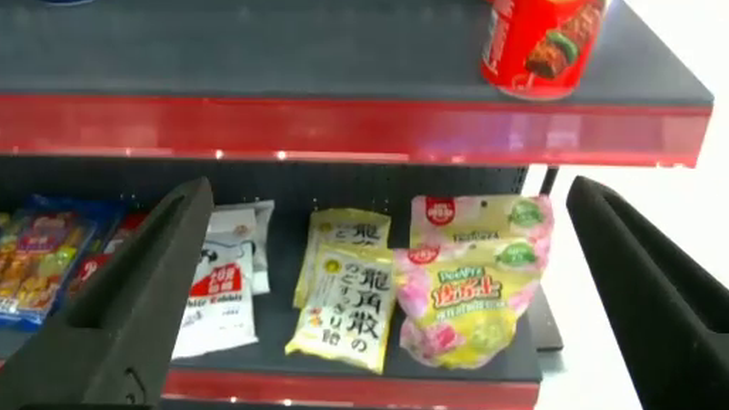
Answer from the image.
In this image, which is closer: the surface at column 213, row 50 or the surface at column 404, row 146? surface at column 404, row 146
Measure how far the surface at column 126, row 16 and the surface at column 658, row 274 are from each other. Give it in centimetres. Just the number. 45.8
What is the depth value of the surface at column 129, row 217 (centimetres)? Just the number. 80.1
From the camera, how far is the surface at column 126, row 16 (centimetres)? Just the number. 41.4
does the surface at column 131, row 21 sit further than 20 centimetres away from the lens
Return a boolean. true
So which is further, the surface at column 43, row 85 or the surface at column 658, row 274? surface at column 43, row 85
